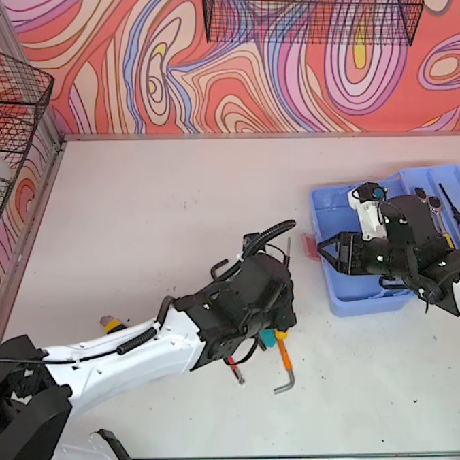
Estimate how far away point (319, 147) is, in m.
1.259
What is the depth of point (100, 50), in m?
1.089
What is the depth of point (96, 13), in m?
1.023
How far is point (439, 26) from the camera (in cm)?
105.3
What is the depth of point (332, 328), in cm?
92.5
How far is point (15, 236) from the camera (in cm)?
108.5
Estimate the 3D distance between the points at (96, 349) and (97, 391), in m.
0.039
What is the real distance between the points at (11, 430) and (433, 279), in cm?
49.4
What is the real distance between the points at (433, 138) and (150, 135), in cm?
72.1
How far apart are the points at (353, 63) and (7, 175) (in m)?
0.746
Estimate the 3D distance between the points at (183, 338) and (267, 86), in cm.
74.1
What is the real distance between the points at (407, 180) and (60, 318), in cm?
71.5
